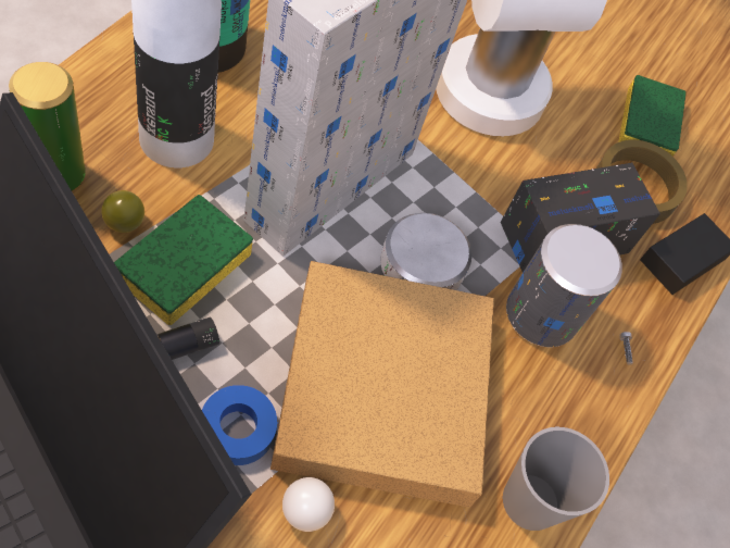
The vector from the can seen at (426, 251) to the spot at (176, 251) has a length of 235 mm.
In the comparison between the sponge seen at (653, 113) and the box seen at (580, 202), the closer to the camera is the box.
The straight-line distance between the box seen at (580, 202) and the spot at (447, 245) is 135 mm.
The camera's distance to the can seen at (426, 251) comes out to 877 mm.
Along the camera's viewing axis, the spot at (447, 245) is 886 mm out.
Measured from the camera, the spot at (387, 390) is 792 mm away.
